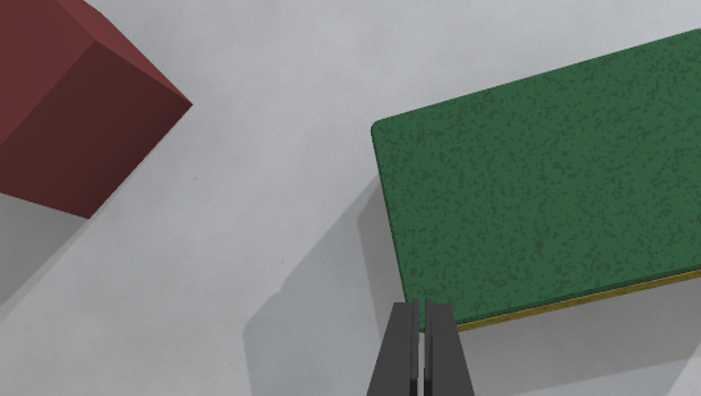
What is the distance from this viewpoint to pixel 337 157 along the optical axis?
273 mm

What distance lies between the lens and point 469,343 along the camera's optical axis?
9.64 inches

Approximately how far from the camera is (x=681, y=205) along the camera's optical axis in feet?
0.67

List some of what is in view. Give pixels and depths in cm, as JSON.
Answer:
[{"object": "sponge", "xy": [572, 185], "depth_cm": 21.5}, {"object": "block", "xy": [28, 85], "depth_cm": 24.5}]

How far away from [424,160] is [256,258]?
7.8 cm

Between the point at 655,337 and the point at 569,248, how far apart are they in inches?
1.81

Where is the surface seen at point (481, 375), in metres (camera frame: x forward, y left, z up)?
(0.242, -0.042, -0.057)

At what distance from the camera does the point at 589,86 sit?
21.9cm

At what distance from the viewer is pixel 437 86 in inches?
10.53

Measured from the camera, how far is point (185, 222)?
0.29m

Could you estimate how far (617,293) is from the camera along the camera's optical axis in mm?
224

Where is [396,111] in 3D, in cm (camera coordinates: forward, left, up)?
(27.0, -1.6, 3.0)

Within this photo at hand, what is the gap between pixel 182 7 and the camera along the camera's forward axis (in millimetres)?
306
